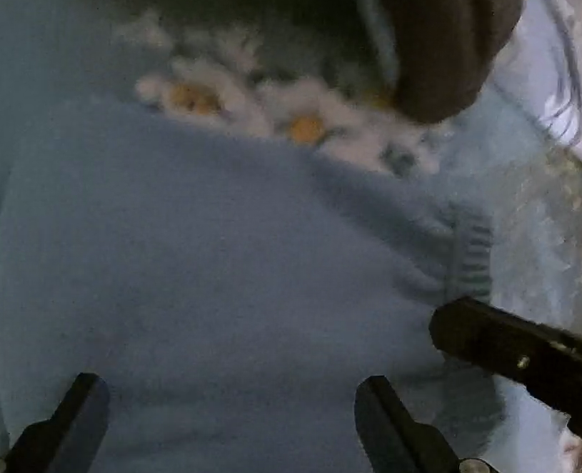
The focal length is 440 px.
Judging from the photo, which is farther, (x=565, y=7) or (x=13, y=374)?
(x=565, y=7)

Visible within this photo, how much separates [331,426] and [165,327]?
84mm

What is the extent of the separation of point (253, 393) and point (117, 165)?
108 millimetres

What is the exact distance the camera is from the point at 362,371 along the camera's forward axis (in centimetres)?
19.6

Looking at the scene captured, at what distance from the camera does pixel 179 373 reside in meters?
0.148

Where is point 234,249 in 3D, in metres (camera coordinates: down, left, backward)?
(0.005, 0.023, -0.184)

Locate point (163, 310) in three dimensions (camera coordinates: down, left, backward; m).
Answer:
(0.027, 0.046, -0.154)

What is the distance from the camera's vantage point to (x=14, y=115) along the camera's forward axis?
15.6cm

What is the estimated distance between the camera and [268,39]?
0.242 metres

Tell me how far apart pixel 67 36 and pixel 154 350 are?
0.153m

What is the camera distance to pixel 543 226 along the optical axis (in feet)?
1.165

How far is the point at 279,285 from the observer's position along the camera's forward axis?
0.190 meters

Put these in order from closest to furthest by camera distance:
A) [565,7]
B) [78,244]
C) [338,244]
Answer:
[78,244] < [338,244] < [565,7]

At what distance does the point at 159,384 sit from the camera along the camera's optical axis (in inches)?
5.68

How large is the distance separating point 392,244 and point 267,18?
15.2 centimetres

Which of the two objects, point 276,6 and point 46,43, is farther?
point 276,6

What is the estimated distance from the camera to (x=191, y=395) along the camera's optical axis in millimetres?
148
